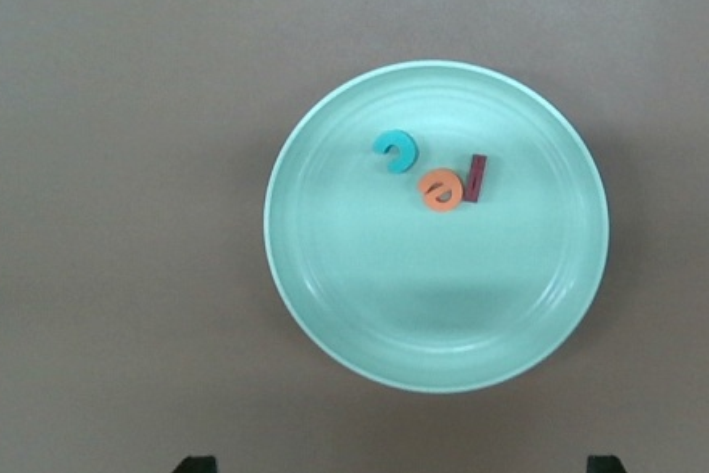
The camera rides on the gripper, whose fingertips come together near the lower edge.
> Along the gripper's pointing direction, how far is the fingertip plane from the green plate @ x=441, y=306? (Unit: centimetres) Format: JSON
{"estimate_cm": 22.2}
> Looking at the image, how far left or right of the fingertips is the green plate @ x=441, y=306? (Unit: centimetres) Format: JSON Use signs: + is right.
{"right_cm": 0.8}
